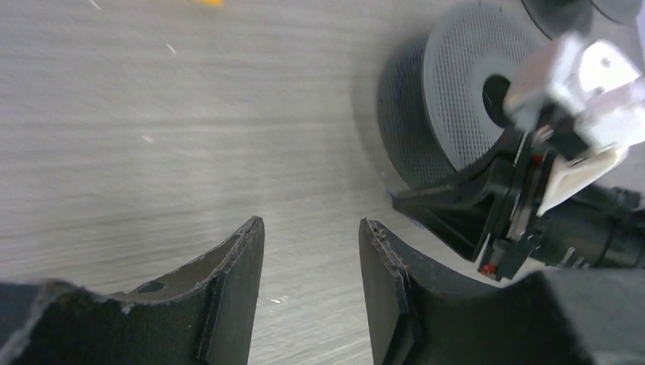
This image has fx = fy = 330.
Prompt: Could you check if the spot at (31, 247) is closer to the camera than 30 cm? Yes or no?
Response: yes

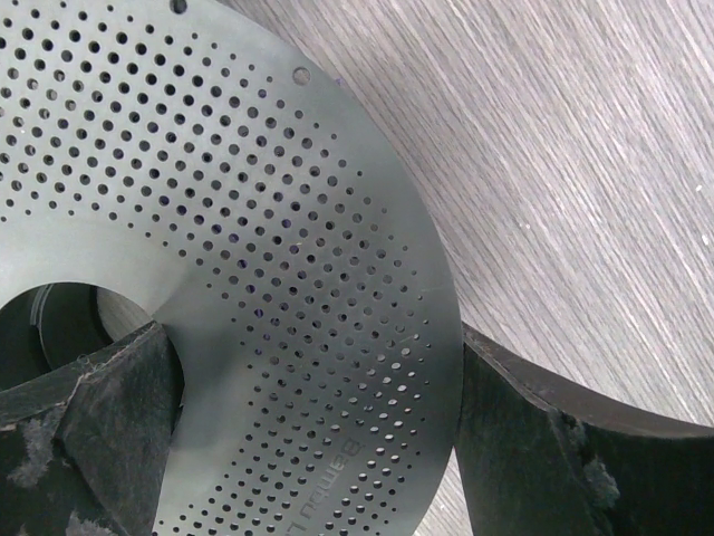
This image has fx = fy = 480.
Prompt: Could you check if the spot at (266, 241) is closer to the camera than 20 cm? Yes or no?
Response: yes

